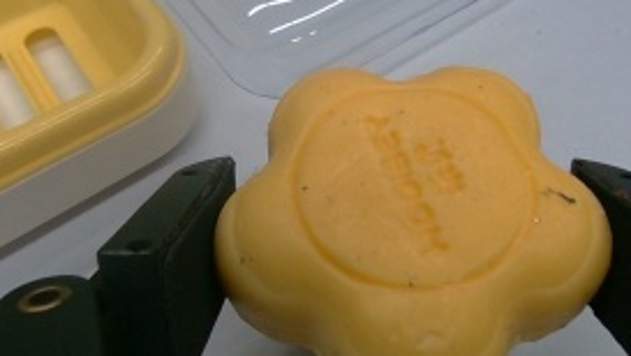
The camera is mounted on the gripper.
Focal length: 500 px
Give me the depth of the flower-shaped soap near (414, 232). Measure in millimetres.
66
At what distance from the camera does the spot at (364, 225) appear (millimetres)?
67
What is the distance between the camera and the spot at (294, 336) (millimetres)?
72
